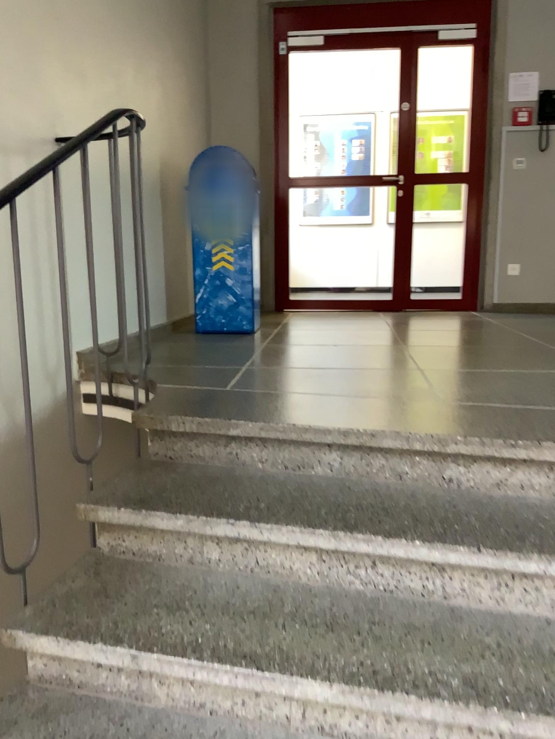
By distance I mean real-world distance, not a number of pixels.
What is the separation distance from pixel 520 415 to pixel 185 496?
3.25 feet

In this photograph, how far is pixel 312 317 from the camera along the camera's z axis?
428 centimetres

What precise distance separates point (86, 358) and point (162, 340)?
69 cm

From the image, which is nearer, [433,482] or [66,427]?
[433,482]

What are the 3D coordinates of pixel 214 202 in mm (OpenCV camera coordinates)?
(-365, -934, 3625)

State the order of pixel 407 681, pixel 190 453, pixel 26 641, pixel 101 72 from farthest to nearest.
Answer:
1. pixel 101 72
2. pixel 190 453
3. pixel 26 641
4. pixel 407 681

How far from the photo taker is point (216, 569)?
1577 millimetres

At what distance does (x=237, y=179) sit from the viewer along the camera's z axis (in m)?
3.61

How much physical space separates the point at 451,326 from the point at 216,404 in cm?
216

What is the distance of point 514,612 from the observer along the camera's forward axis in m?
1.37

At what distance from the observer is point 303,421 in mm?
1782

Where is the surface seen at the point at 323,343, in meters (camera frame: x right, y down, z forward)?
(0.24, -0.09, 3.14)

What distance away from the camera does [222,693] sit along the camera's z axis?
1.29 metres

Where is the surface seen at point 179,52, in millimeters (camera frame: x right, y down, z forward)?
(-641, -2044, 4086)

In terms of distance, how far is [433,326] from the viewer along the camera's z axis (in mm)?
3740

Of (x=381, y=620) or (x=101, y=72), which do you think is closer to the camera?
(x=381, y=620)

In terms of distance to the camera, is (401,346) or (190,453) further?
(401,346)

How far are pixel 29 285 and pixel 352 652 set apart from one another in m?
1.11

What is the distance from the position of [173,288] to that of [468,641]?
9.42 feet

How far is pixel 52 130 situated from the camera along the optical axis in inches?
91.3

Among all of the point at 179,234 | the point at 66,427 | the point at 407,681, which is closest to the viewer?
the point at 407,681

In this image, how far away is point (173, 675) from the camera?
50.7 inches

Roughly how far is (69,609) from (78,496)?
1.14 m
